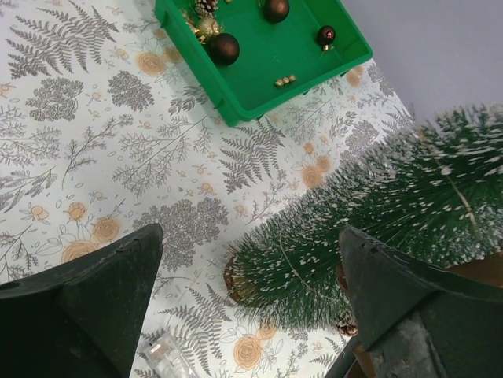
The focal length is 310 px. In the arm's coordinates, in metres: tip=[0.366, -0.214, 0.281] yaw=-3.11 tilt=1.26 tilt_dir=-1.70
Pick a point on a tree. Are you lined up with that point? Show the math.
Tree: pixel (423, 190)
Going straight down, the gripper lands at: (152, 274)
Offset right in the picture ≈ 0.077 m
Offset up in the picture ≈ 0.021 m
Picture right, in the arm's axes = (cos(yaw), sin(yaw)) = (cos(-3.11), sin(-3.11)) = (-1.000, -0.032)
Picture up, in the arm's axes = (-sin(yaw), cos(yaw)) = (0.032, -1.000)
Move = offset right · picture right + offset up · picture up = 0.077 · (-1.000, -0.032) + 0.021 · (0.032, -1.000) = (-0.076, -0.023) m
New position = tip + move = (0.366, -0.214) + (-0.076, -0.023) = (0.290, -0.237) m
Length of the move = √((-0.076)² + (-0.023)²) = 0.079 m
Lined up (within 0.02 m)? 0.079 ≥ 0.02, so no
